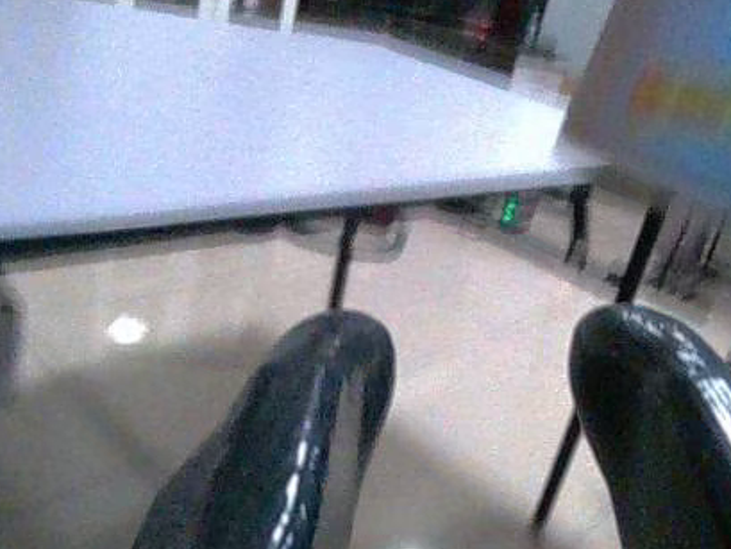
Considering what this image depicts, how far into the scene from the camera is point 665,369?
0.078 m

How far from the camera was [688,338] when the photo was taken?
0.268ft

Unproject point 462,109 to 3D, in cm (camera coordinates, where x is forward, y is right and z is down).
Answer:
(83.6, 11.2, -19.0)

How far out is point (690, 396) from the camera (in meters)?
0.073

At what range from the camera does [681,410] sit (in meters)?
0.072

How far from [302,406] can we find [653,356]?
0.040 meters

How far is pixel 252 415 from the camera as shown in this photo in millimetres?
72

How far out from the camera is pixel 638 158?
0.749 ft

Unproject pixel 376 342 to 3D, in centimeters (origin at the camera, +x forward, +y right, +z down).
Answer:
(9.7, 0.2, 0.9)

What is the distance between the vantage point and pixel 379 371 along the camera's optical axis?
98 millimetres

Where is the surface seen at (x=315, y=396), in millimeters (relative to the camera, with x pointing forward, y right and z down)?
(74, -5, 12)

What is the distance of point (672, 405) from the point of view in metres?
0.074

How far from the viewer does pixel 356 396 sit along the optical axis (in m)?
0.086
